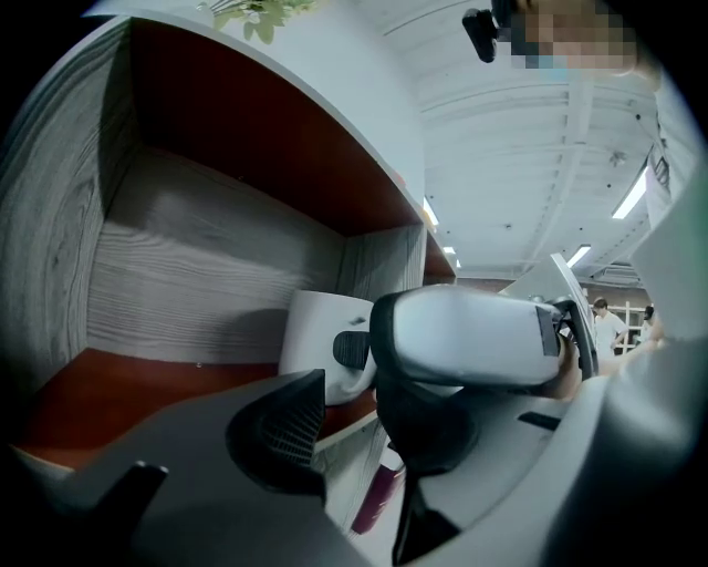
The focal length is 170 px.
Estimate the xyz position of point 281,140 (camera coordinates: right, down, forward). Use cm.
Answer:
(-5.6, -11.1, 9.7)

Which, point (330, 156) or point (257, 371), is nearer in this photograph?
point (330, 156)

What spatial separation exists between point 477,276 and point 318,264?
4821 millimetres

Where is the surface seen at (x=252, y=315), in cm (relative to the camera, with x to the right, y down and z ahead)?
(-11.6, 3.4, 17.2)

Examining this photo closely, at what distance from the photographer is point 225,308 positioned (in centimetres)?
14.9

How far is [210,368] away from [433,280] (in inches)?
18.24

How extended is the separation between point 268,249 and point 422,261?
182 millimetres

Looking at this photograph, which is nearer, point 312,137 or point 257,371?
point 312,137

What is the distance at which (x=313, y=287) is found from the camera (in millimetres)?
233

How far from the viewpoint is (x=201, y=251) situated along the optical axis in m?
0.130

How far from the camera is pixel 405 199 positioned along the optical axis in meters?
0.153

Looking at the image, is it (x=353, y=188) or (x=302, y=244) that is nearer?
(x=353, y=188)

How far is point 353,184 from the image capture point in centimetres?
14.4

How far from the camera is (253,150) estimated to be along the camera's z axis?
106 mm

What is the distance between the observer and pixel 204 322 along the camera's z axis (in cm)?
13.3

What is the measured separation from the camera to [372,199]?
0.537ft

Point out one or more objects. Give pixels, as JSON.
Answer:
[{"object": "cup", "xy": [321, 332]}]

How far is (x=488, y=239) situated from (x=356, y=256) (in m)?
3.489
